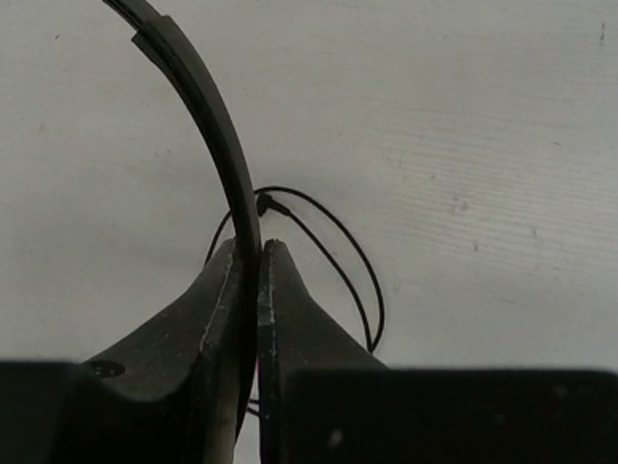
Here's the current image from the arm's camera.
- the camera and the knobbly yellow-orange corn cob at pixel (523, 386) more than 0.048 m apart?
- Not found
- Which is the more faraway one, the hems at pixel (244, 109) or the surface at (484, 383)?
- No hems visible
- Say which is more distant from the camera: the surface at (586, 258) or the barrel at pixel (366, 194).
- Barrel not found
